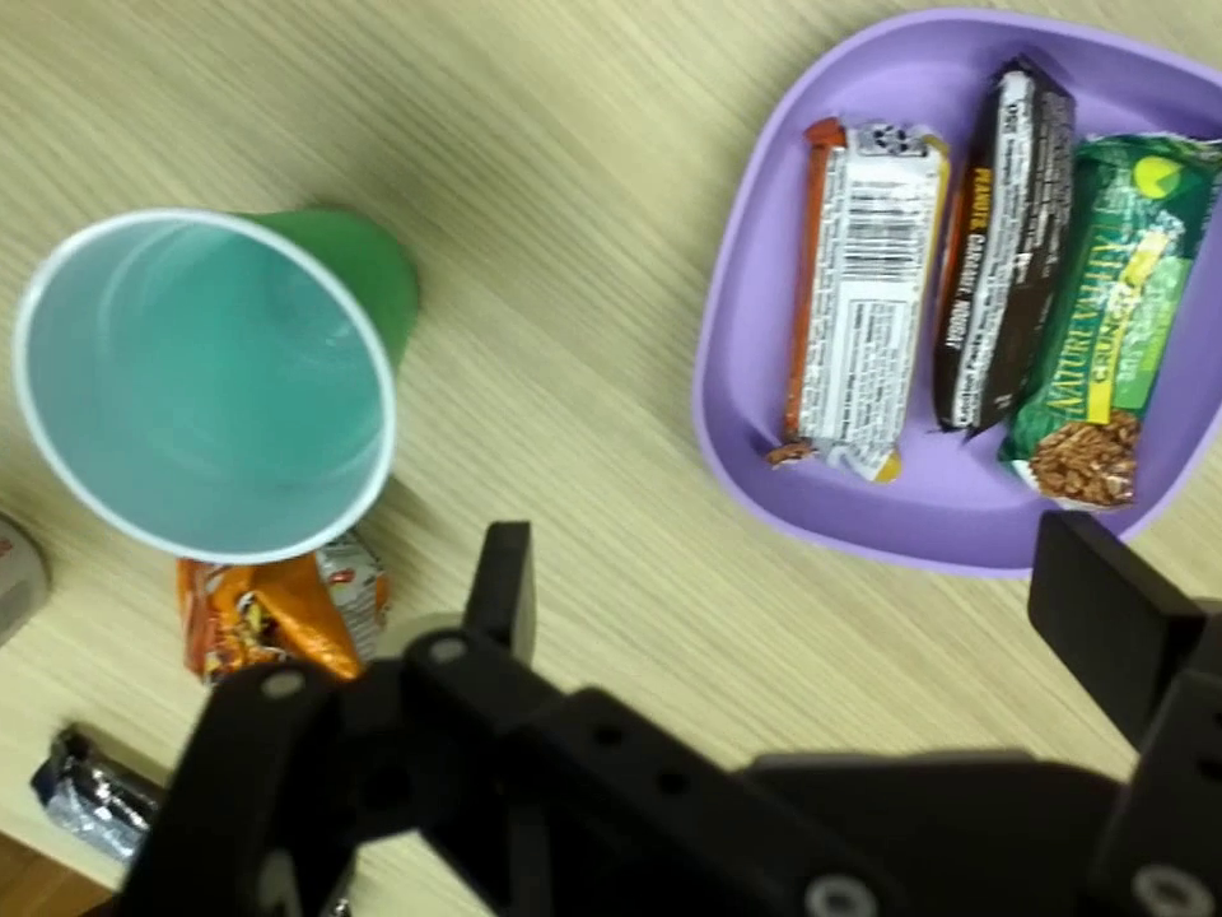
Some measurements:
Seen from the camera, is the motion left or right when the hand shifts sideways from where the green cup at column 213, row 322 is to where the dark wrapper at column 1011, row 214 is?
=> right
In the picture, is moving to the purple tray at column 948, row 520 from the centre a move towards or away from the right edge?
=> towards
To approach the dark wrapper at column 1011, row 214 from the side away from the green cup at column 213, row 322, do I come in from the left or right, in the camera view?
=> right
